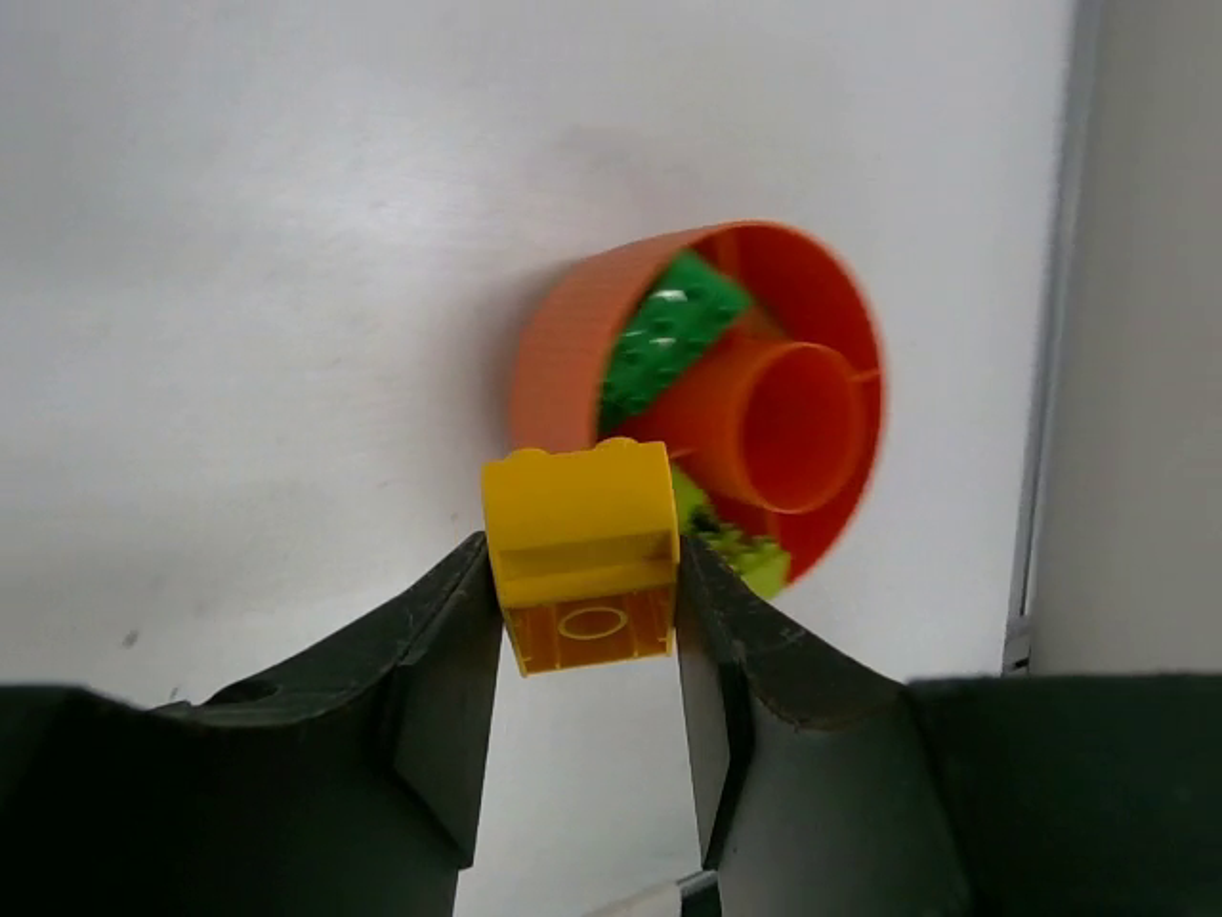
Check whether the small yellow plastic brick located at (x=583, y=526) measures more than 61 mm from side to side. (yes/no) no
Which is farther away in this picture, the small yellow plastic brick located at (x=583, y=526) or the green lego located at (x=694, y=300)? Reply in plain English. Between the small yellow plastic brick located at (x=583, y=526) and the green lego located at (x=694, y=300), the one lying at greater depth is the green lego.
